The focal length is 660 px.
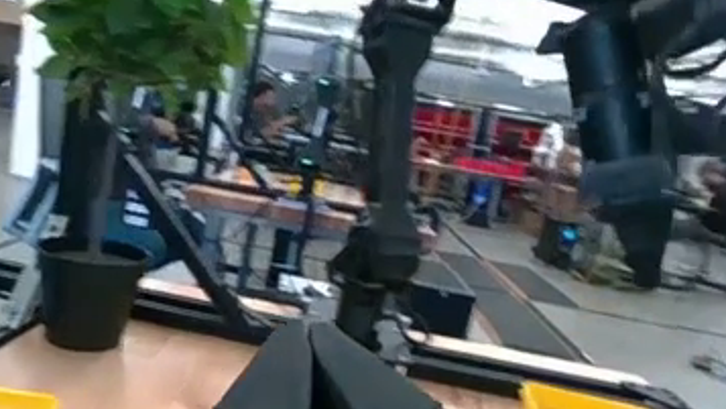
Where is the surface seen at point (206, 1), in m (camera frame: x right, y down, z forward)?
(-0.143, -0.185, 0.593)

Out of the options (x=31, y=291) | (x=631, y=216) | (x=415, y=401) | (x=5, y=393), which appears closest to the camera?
(x=415, y=401)

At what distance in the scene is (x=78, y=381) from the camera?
561 mm

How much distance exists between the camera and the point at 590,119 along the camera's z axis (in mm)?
544

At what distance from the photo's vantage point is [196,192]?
2.184 metres

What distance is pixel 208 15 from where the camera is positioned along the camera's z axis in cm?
59.8

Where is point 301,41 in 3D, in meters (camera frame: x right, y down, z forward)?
(-0.439, -1.121, 4.604)

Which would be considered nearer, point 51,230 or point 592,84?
point 592,84

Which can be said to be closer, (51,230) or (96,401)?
(96,401)

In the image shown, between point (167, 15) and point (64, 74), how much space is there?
115 mm

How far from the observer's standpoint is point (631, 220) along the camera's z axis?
1.714 ft

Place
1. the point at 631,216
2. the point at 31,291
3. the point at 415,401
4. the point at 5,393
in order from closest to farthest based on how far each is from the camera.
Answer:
the point at 415,401 → the point at 5,393 → the point at 631,216 → the point at 31,291

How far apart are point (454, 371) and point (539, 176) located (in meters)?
4.747

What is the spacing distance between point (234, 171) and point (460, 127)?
2996 mm

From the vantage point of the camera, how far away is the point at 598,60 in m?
0.540

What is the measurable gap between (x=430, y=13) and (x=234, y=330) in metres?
0.424

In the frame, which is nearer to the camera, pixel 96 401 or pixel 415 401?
pixel 415 401

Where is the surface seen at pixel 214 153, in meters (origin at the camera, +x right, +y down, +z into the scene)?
(-0.579, -0.198, 2.507)

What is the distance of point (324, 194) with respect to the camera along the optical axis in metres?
2.244

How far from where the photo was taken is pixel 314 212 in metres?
2.065

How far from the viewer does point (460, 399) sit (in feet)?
2.400

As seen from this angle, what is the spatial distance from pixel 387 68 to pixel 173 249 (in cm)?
32.3

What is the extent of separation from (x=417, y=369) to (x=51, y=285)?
41.6 centimetres
